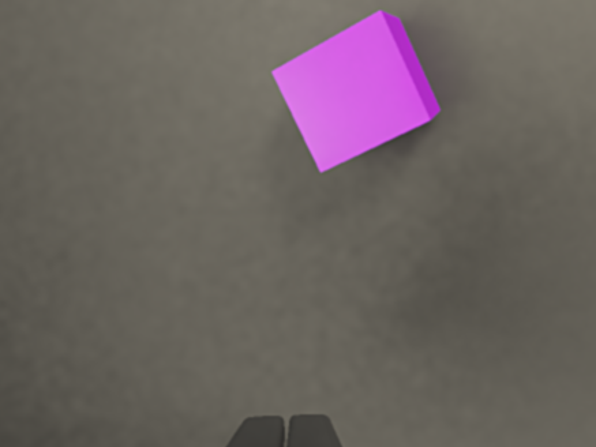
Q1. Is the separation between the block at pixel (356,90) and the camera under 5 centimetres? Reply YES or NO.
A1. NO

